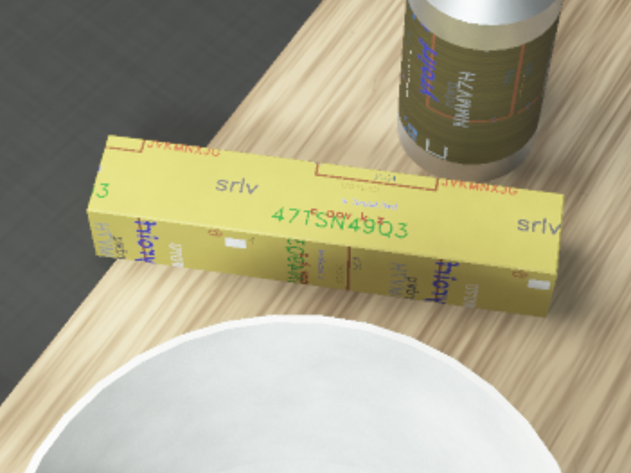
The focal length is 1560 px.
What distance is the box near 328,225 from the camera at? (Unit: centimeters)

approximately 68.6 cm

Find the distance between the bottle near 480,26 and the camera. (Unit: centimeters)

approximately 65.3 cm

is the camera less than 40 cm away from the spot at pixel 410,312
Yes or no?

no

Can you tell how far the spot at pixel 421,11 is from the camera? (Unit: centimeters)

approximately 66.8 cm

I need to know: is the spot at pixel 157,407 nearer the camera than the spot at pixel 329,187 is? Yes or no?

yes

